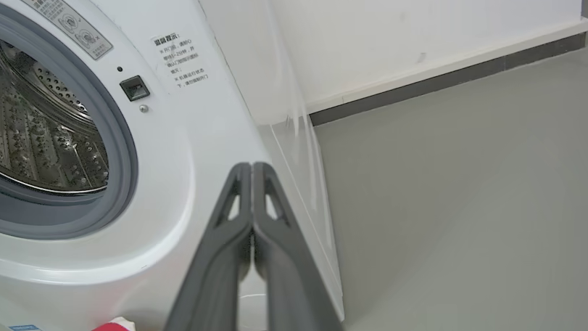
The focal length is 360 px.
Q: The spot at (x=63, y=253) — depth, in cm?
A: The range from the camera to the spot at (x=63, y=253) is 48.9 centimetres.
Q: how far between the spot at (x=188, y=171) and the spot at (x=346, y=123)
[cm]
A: Straight-line distance, the spot at (x=188, y=171) to the spot at (x=346, y=123): 69.3 centimetres.
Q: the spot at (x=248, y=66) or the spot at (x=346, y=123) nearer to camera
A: Between the spot at (x=248, y=66) and the spot at (x=346, y=123), the one closer to the camera is the spot at (x=248, y=66).
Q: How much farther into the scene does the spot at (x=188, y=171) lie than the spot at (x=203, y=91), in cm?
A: Subtracting the depth of the spot at (x=203, y=91) from that of the spot at (x=188, y=171) gives 6.2 centimetres.
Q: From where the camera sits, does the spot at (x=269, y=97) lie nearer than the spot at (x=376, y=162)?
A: yes
